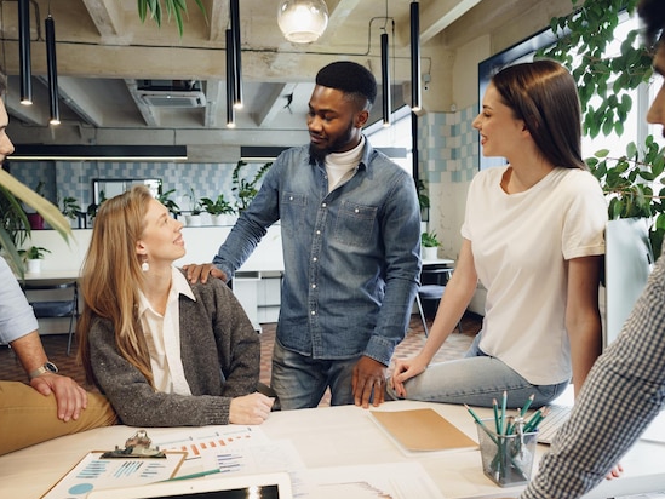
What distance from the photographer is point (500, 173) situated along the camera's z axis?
5.66ft

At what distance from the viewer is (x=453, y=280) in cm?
183

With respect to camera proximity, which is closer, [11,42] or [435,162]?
[11,42]

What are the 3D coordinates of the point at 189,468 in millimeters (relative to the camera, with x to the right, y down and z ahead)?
(-297, 454, 1204)

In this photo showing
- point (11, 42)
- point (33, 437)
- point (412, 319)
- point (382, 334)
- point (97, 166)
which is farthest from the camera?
point (97, 166)

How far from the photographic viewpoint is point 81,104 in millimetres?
10635

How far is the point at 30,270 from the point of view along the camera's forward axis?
258 inches

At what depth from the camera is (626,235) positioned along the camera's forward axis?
4.60 ft

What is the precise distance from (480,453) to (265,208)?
4.51 ft

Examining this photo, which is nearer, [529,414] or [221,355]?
[529,414]

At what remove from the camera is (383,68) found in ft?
16.3

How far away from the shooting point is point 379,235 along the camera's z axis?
2120 mm

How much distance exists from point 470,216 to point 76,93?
397 inches

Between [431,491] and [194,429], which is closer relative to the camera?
[431,491]

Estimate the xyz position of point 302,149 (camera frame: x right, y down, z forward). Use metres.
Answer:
(-0.12, -0.40, 2.31)

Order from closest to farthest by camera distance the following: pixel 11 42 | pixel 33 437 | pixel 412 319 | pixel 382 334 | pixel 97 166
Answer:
pixel 33 437
pixel 382 334
pixel 11 42
pixel 412 319
pixel 97 166

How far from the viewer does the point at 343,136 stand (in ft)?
6.84

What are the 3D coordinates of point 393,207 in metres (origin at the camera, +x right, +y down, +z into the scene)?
(0.22, -0.15, 2.08)

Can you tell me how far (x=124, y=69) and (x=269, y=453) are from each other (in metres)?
6.88

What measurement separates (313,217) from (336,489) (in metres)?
1.20

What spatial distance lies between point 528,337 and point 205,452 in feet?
2.84

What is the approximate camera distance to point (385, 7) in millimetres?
7049

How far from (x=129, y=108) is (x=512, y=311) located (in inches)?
484
